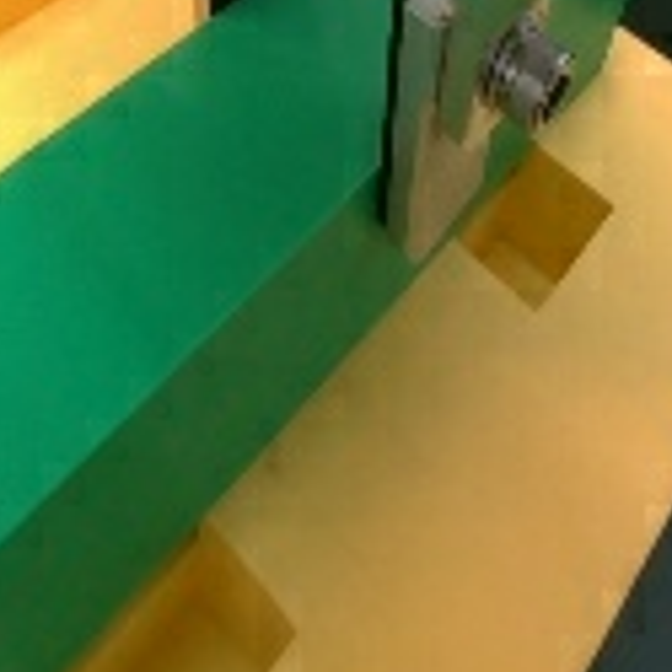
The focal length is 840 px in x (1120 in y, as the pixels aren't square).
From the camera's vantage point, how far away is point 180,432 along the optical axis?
11.4 cm

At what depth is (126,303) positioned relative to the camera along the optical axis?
0.356 ft

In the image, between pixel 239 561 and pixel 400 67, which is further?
pixel 239 561

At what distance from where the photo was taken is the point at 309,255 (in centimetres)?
12.1

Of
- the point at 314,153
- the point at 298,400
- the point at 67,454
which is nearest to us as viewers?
the point at 67,454

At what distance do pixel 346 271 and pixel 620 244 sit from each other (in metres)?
0.075

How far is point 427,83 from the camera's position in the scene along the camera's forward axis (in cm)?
11.0

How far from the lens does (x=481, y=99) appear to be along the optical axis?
0.382ft

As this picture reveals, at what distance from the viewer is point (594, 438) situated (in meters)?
0.156

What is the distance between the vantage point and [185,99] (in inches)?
5.06

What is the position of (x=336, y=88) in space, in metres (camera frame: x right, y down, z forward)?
(0.000, -0.030, 0.134)

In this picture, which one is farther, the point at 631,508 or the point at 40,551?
the point at 631,508

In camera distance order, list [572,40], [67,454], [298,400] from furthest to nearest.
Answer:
[572,40] → [298,400] → [67,454]

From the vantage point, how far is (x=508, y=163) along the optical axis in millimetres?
186

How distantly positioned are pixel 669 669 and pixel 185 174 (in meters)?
0.143

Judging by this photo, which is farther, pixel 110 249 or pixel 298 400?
pixel 298 400

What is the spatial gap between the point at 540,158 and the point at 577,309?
0.118 ft

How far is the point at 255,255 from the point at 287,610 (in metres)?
0.044

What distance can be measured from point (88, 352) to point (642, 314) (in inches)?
4.50

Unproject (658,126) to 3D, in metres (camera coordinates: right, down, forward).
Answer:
(0.076, -0.037, 0.201)

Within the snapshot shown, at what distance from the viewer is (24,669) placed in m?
0.110

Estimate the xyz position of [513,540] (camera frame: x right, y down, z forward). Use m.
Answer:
(0.030, 0.026, 0.144)

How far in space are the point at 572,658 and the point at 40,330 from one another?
0.292ft
